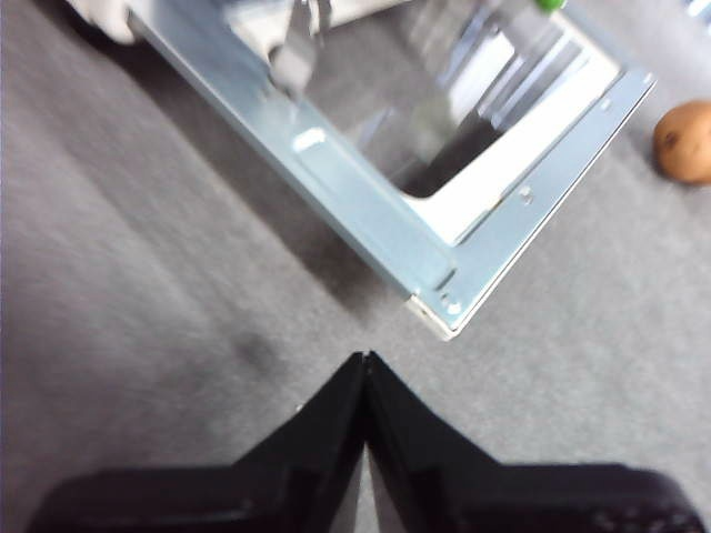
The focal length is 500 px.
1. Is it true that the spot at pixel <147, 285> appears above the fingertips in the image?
Yes.
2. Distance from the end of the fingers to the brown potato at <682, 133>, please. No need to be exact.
0.35 meters.
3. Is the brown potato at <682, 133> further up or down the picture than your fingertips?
Up.
